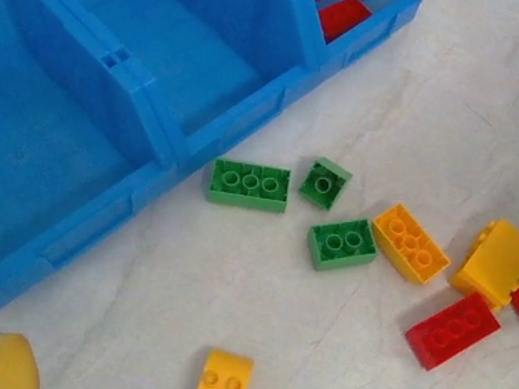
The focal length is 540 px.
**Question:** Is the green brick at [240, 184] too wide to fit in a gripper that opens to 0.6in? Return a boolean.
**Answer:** True

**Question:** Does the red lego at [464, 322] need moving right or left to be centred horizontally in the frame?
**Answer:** left

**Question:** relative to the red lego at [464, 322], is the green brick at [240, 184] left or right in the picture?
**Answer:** left

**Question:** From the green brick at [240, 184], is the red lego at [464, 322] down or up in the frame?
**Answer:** down

